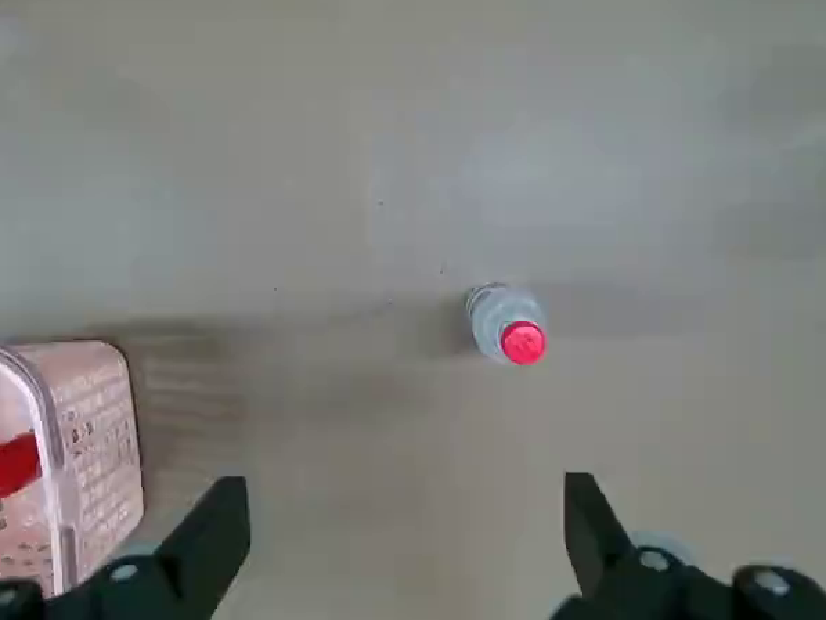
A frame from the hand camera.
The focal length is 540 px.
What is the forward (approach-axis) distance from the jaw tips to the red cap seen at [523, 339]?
9.2 inches.
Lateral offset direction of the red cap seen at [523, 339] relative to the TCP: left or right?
Right.
